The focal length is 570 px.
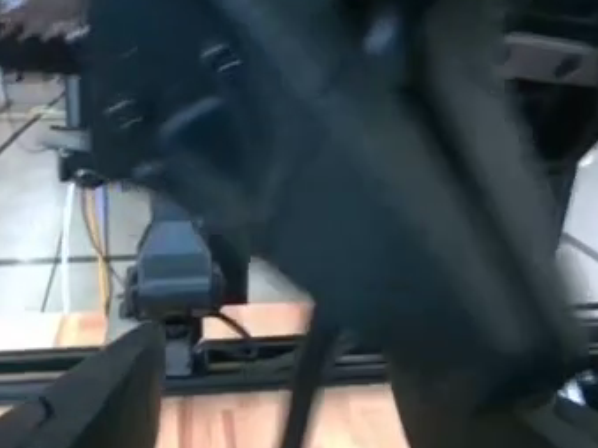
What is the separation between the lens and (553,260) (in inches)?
2.58

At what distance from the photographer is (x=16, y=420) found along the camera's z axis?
0.205ft

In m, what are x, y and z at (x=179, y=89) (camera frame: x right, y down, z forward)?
(-0.019, -0.022, 0.091)

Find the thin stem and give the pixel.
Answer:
(295, 436)

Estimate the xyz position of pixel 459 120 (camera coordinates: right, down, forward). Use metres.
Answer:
(0.020, -0.013, 0.074)

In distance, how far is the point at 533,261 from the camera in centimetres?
6.4

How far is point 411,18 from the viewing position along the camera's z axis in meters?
0.083

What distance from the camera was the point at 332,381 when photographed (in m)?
0.607

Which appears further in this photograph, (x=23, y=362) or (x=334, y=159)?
(x=23, y=362)

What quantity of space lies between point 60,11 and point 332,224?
63 mm

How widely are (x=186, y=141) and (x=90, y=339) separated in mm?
599

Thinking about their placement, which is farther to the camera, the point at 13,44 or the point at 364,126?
the point at 13,44

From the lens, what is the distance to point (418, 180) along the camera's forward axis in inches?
2.65

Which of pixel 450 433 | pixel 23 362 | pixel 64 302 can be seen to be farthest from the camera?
pixel 64 302

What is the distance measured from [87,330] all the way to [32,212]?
2.921 m

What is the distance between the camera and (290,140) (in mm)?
74

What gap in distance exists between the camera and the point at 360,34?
0.264ft

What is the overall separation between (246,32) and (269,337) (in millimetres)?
594
